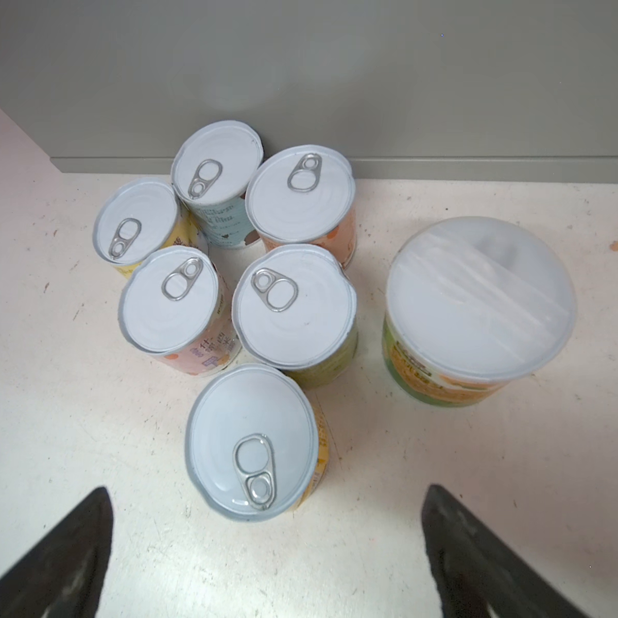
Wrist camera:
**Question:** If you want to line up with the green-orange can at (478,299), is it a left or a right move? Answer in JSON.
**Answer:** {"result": "right"}

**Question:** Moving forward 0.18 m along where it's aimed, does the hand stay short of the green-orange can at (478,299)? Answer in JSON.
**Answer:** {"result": false}

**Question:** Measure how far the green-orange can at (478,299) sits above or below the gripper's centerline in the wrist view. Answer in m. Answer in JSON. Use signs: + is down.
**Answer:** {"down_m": -0.021}

